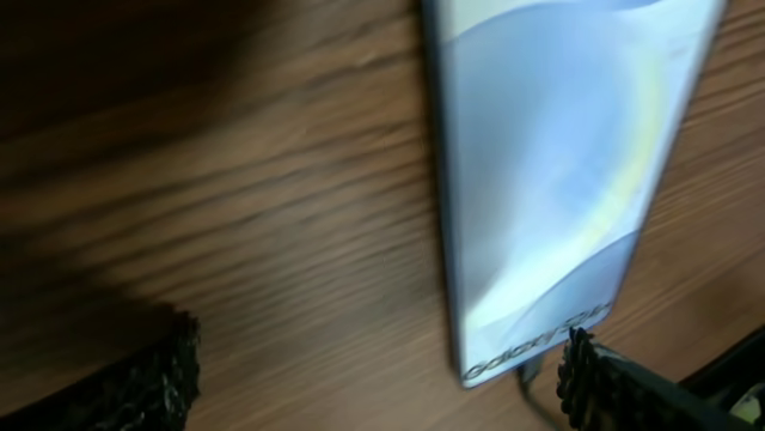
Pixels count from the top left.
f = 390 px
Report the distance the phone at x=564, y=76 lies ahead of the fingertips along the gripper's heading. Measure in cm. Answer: 2.4 cm.
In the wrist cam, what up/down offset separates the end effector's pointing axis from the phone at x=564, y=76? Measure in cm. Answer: 6.2 cm up.
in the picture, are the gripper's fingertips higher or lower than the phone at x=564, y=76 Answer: Lower.
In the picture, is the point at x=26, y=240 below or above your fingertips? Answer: Above.
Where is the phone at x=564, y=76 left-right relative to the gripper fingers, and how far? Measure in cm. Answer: 4.3 cm right.
